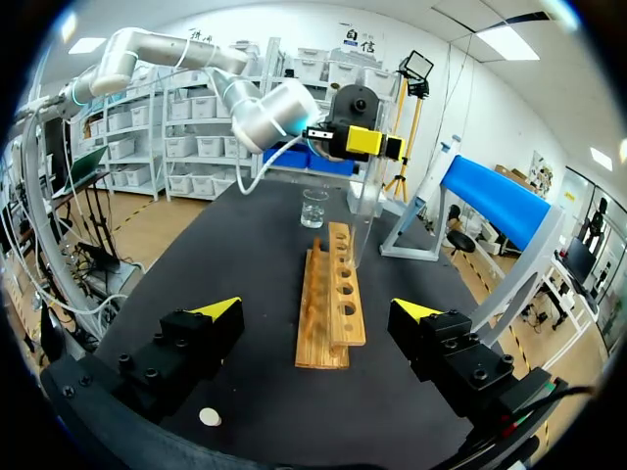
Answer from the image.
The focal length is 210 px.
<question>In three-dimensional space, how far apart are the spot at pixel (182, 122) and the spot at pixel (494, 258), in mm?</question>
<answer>Best guess: 4184mm.</answer>
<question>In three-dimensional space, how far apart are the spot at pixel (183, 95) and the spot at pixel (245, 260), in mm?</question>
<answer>Best guess: 2738mm.</answer>
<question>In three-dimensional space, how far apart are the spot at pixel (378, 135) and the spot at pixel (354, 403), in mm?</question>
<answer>Best guess: 293mm.</answer>
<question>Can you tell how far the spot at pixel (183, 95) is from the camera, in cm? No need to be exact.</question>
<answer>It's about 179cm away.</answer>
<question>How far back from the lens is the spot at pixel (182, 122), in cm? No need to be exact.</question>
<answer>I'd say 161cm.</answer>
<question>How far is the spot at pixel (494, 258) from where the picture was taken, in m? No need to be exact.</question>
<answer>It's 2.08m away.</answer>
